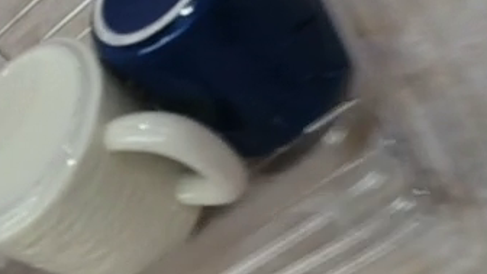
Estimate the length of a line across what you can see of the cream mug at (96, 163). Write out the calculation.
True size ≈ 8.0 cm
Edges: (29, 262), (137, 104)
Apparent size = sqrt((137 - 29)^2 + (262 - 104)^2) = 191 px
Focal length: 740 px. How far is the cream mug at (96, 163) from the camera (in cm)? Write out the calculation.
Depth = focal length * true size / apparent size = 740 * 8.0 / 191 = 31.0 cm
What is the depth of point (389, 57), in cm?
35.1
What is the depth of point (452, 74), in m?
0.325
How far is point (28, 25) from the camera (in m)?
0.590
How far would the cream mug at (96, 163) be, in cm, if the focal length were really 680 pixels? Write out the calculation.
Depth = focal length * true size / apparent size = 680 * 8.0 / 191 = 28.5 cm
